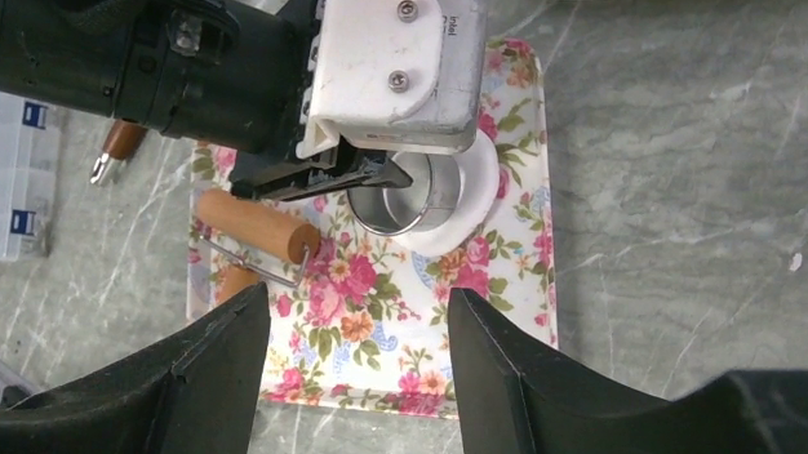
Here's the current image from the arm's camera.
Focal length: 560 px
> In the camera's frame, with x right, y down, z forward, what is the (x, y, z) position of the wooden rolling pin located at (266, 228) in millimetres?
(-78, 0, 385)
